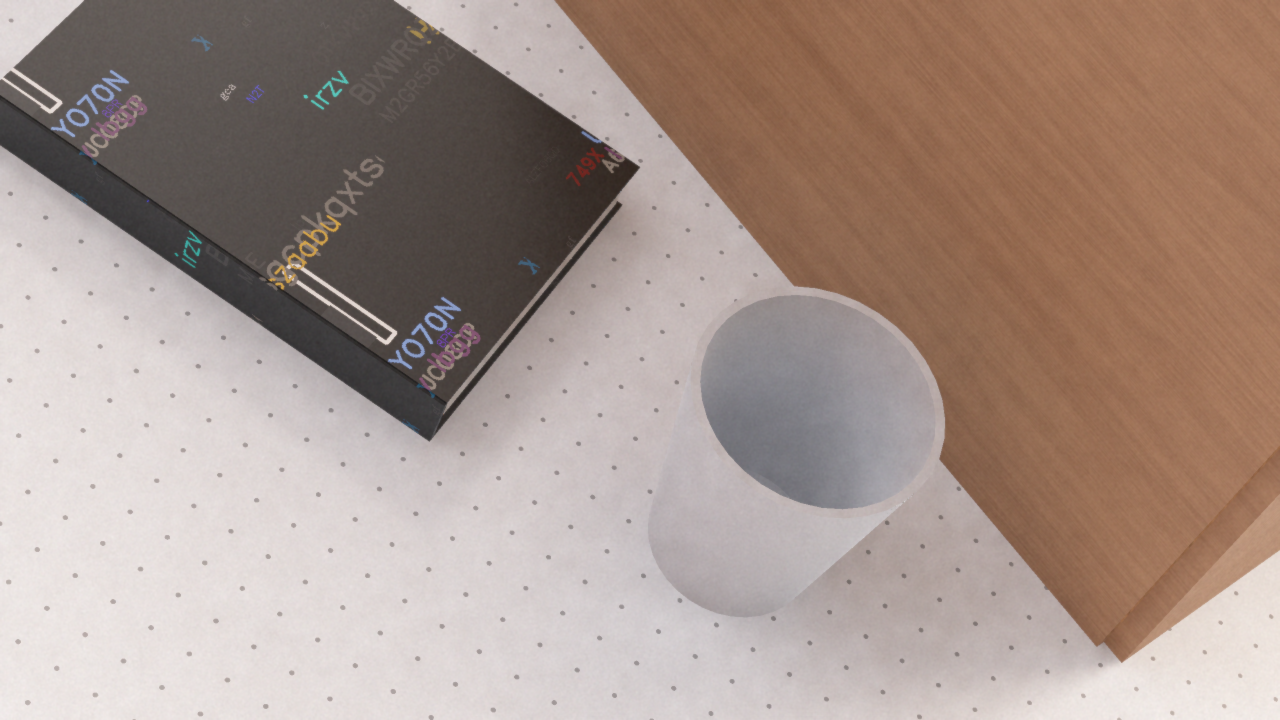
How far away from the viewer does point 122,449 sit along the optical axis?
0.899m

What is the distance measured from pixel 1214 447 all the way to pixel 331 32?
321mm

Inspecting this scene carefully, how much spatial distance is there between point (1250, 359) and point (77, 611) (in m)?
0.350

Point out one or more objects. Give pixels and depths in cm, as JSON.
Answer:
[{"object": "cup", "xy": [800, 435], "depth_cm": 93.3}]

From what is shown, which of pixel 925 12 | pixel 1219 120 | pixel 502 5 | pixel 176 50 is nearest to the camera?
pixel 1219 120

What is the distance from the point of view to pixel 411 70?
3.196 ft

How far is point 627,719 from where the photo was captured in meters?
0.897

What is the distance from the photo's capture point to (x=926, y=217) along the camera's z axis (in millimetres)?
928

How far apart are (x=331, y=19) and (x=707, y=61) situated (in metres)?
0.126

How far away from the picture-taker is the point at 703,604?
3.027ft

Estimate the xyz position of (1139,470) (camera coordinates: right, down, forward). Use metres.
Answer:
(0.153, 0.034, 0.901)

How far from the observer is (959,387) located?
3.128ft

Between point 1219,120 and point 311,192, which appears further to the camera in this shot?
point 311,192

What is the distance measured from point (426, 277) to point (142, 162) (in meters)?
0.096

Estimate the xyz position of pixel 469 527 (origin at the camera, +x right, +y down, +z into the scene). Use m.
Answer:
(-0.053, 0.052, 0.917)

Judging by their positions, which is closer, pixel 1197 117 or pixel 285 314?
pixel 1197 117

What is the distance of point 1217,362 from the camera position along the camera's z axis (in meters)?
0.853

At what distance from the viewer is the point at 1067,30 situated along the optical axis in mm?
841
